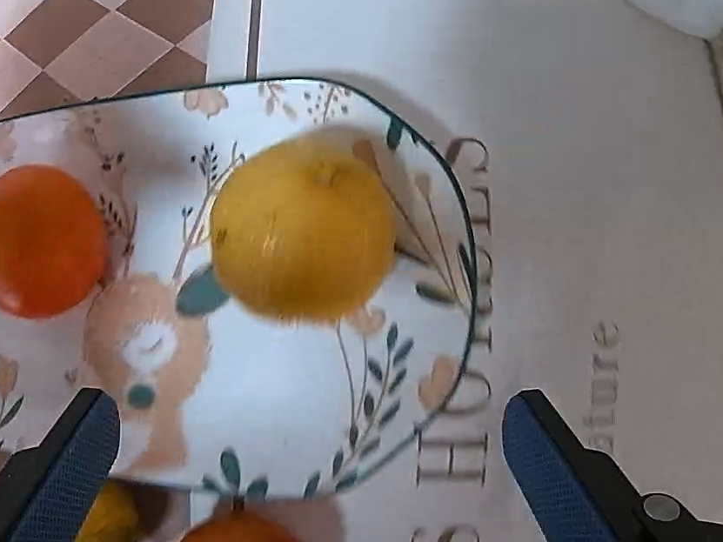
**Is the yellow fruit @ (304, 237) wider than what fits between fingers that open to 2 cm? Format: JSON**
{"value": true}

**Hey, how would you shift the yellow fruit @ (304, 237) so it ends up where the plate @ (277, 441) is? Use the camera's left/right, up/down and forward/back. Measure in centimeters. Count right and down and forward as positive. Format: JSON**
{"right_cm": -1.1, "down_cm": 7.8, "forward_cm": 4.1}

